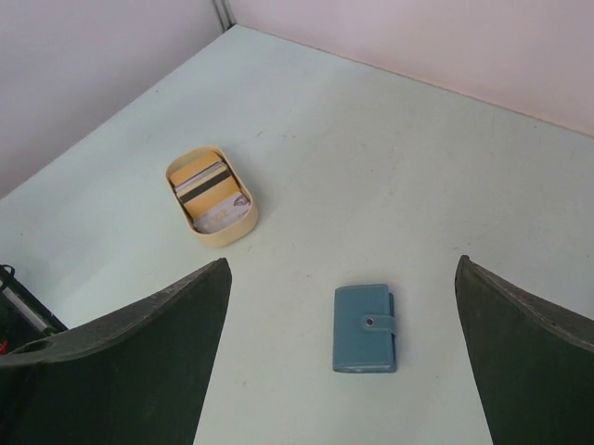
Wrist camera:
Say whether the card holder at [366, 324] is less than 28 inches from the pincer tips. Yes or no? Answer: yes
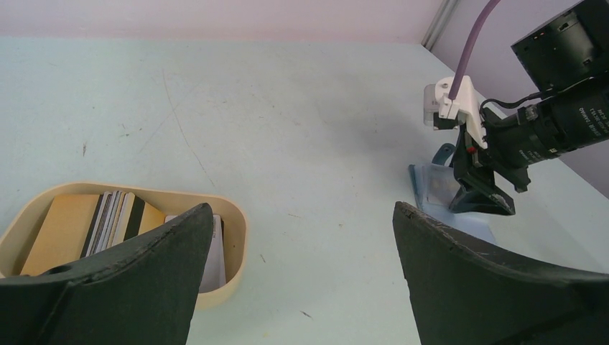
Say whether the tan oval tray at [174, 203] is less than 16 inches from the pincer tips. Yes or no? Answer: yes
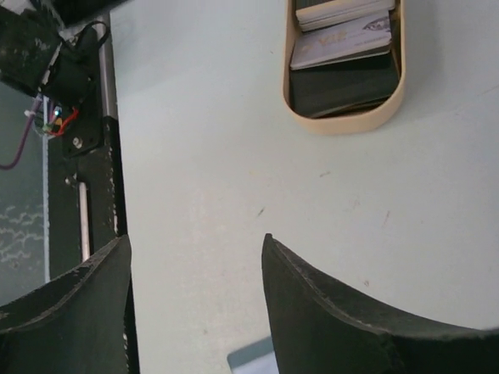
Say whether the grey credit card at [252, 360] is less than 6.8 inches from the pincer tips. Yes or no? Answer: no
